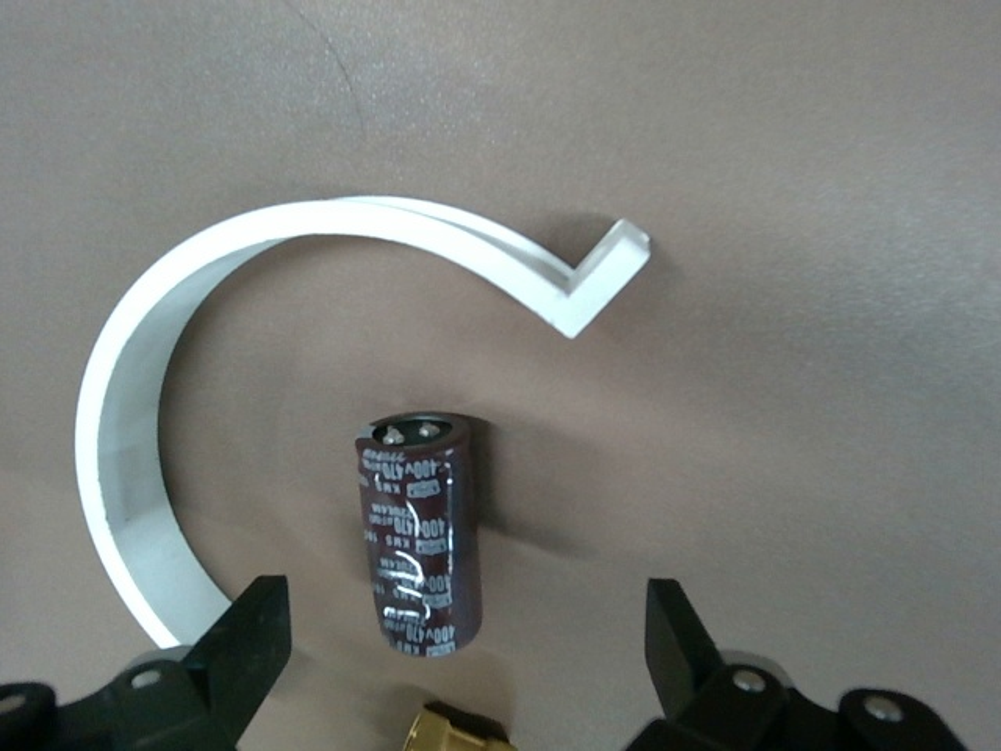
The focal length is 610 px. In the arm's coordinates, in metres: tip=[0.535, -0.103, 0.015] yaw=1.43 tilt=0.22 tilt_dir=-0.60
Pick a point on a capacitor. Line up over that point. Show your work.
Capacitor: pixel (419, 531)
Where the gripper would land: (467, 611)
Offset right in the image ≈ -0.011 m
Offset up in the image ≈ 0.027 m
Image right, in the arm's axes = (cos(yaw), sin(yaw)) = (cos(1.43), sin(1.43)) = (0.140, 0.990)
Image up, in the arm's axes = (-sin(yaw), cos(yaw)) = (-0.990, 0.140)
Move = offset right × image right + offset up × image up = -0.011 × (0.140, 0.990) + 0.027 × (-0.990, 0.140) = (-0.028, -0.007) m
New position = tip + move = (0.535, -0.103) + (-0.028, -0.007) = (0.507, -0.110) m
Distance to move = √((-0.028)² + (-0.007)²) = 0.029 m
Lined up to begin with (within 0.02 m)? 0.029 ≥ 0.02, so no
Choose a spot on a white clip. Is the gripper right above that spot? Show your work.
White clip: pixel (139, 360)
Where the gripper would land: (467, 611)
Offset right in the image ≈ -0.089 m
Offset up in the image ≈ 0.067 m
Image right, in the arm's axes = (cos(yaw), sin(yaw)) = (cos(1.43), sin(1.43)) = (0.140, 0.990)
Image up, in the arm's axes = (-sin(yaw), cos(yaw)) = (-0.990, 0.140)
Move = offset right × image right + offset up × image up = -0.089 × (0.140, 0.990) + 0.067 × (-0.990, 0.140) = (-0.079, -0.079) m
New position = tip + move = (0.535, -0.103) + (-0.079, -0.079) = (0.456, -0.182) m
Distance to move = √((-0.079)² + (-0.079)²) = 0.112 m
Lined up (within 0.02 m)? 0.112 ≥ 0.02, so no
